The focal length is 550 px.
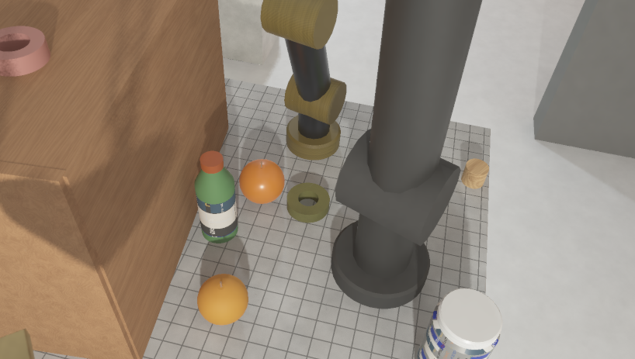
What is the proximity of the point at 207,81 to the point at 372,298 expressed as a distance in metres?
0.391

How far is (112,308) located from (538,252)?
52.31 inches

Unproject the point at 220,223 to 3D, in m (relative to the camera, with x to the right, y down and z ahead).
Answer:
(-0.137, 0.063, 0.785)

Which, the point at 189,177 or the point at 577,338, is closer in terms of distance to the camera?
the point at 189,177

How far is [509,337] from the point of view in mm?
1406

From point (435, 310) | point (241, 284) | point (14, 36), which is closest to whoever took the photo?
point (14, 36)

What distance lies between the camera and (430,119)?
1.742 feet

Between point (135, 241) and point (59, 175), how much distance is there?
18.4 centimetres

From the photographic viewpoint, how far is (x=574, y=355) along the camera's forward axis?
1382mm

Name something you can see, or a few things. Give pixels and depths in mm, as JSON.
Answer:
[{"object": "bottle", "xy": [216, 199], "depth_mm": 747}, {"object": "jar", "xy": [461, 330], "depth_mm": 592}, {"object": "cylinder", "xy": [474, 173], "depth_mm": 899}]

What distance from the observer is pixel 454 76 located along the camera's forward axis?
50.0 cm

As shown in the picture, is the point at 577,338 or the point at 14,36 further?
the point at 577,338

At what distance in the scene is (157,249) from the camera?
2.267 ft

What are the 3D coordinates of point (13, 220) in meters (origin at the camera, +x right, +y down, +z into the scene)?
(-0.268, 0.036, 0.489)

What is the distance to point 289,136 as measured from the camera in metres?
0.938

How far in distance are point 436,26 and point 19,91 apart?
0.382 m

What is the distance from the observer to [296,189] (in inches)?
34.39

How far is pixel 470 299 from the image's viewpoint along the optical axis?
2.030ft
